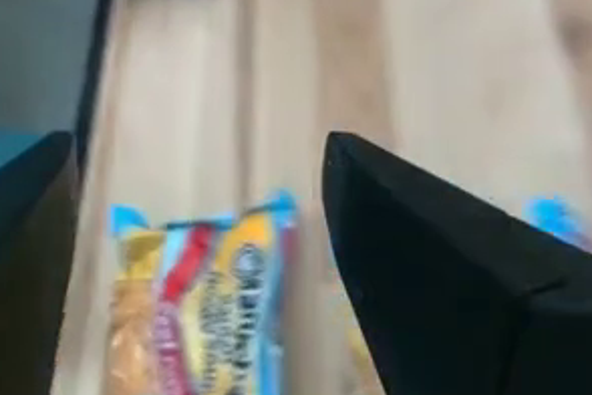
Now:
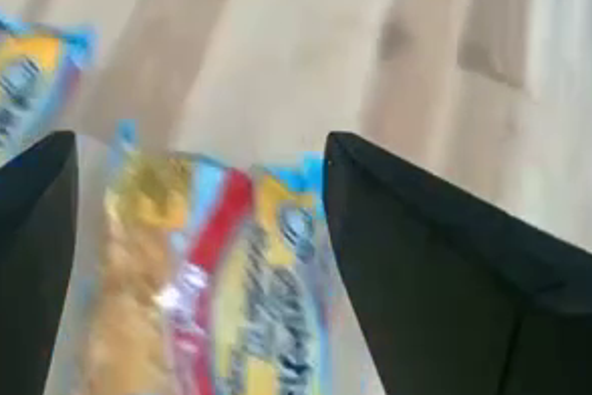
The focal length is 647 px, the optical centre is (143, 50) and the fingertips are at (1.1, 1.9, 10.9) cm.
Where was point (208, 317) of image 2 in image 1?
out of view
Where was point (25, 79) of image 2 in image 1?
[250, 260]
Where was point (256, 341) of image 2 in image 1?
out of view
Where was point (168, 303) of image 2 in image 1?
out of view
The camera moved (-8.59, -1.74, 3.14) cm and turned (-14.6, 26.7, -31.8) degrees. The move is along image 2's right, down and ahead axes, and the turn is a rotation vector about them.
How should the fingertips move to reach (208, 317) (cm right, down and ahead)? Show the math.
In image 1: out of view, so can't triangulate
Depth by eye ≈ 25.1 cm
Right of the camera = (x - centre x) * depth / focal length = (208 - 143) * 25.1 / 647 = 2.5 cm
Down from the camera = (y - centre y) * depth / focal length = (317 - 50) * 25.1 / 647 = 10.4 cm
From the fingertips = (right, down, depth) - fingertips = (2.5, 10.4, 25.1) - (1.1, 1.9, 10.9) = (1.4, 8.5, 14.2) cm
Is that point where the fingertips would close? no
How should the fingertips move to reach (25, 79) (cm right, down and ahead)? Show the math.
In image 1: (250, 260)
Lens distortion: small
Without the rotation = (250, 260) rotated by (14.6, -26.7, 31.8) degrees = (-128, 41)
Shift in x = -128 - 25 = -153 px
Pixels from centre = -128 - 143 = -271 px
Depth = (focal length * move right - pixels from centre * move ahead) / shift = (647 * (-8.59) - (-271) * 3.14) / (-153) = (-5557.73 - (-850.94)) / (-153) = -4706.79 / (-153) = 30.8 cm
Right of the camera = (x - centre x) * depth / focal length = (25 - 143) * 30.8 / 647 = -5.6 cm
Down from the camera = (y - centre y) * depth / focal length = (79 - 50) * 30.8 / 647 = 1.4 cm
From the fingertips = (right, down, depth) - fingertips = (-5.6, 1.4, 30.8) - (1.1, 1.9, 10.9) = (-6.7, -0.5, 19.9) cm
Is that point where the fingertips would close? no
